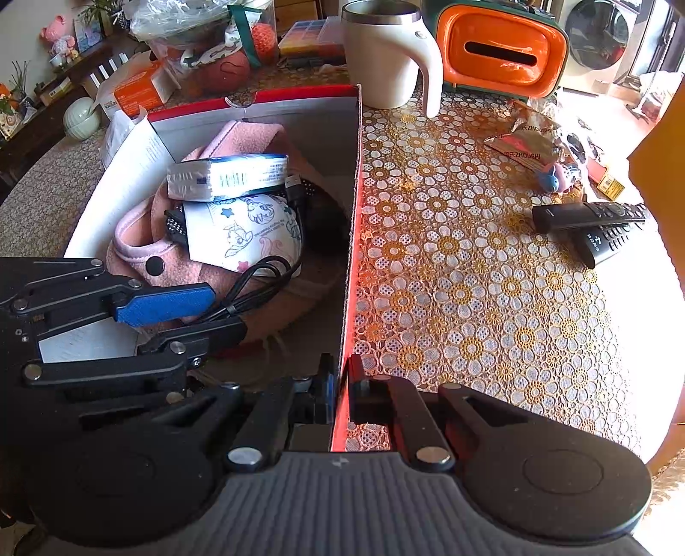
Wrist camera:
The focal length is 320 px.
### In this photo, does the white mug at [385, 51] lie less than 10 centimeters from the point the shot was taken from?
no

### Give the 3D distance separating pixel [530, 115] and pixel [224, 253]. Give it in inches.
12.8 inches

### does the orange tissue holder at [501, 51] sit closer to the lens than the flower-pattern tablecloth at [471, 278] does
no

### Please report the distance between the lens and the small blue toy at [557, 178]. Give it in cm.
22.3 centimeters

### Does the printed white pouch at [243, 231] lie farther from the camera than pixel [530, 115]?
no

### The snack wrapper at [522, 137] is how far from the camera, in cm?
26.2 centimeters

